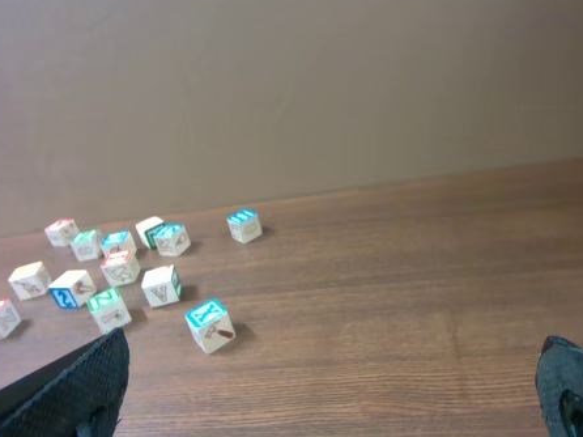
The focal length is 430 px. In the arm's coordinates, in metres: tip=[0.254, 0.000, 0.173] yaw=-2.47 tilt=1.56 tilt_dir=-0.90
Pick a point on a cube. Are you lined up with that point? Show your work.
Cube: at (208, 318)
Where the gripper would land if lowered vertically: below the picture
Offset right in the picture ~ -0.133 m
Offset up in the picture ~ 0.212 m
Picture right, in the arm's axes = (cos(yaw), sin(yaw)) = (cos(-2.47), sin(-2.47)) = (-0.783, -0.622)
Picture up, in the arm's axes = (-sin(yaw), cos(yaw)) = (0.622, -0.783)
Move = offset right * picture right + offset up * picture up = -0.133 * (-0.783, -0.622) + 0.212 * (0.622, -0.783) = (0.236, -0.083) m
New position = tip + move = (0.254, 0.000) + (0.236, -0.083) = (0.490, -0.083) m
Distance to move = sqrt(0.236**2 + (-0.083)**2) = 0.250 m
Lined up (within 0.02 m)? 0.250 >= 0.02, so no
